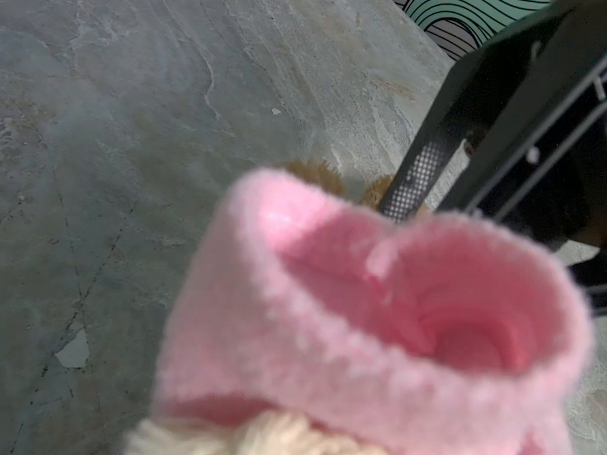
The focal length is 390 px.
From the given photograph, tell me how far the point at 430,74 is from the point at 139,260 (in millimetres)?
424

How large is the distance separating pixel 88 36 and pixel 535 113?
379 millimetres

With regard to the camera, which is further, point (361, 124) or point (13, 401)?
point (361, 124)

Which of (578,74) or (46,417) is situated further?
(46,417)

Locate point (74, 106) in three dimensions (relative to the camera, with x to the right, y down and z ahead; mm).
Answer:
(-159, -78, 326)

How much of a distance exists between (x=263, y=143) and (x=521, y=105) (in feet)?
0.984

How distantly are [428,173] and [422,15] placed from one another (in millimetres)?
620

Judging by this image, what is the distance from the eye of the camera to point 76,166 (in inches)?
11.87

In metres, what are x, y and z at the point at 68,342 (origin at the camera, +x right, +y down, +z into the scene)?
(-0.129, 0.062, 0.241)

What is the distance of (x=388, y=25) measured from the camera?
21.58 inches

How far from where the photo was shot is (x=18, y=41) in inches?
13.48

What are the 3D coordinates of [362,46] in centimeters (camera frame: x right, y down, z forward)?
(7.6, -20.4, 50.0)

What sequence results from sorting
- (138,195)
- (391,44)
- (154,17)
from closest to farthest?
(138,195), (154,17), (391,44)

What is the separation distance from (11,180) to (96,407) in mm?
146

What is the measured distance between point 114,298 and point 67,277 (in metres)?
0.027

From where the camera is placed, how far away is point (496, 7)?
1.869ft

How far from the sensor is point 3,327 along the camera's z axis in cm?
23.8

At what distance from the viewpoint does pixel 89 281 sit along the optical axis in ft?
0.860

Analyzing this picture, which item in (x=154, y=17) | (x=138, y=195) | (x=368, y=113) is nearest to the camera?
(x=138, y=195)

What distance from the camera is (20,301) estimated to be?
0.247m

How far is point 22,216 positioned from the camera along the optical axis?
0.273 meters

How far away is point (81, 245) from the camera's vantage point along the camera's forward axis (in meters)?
0.273
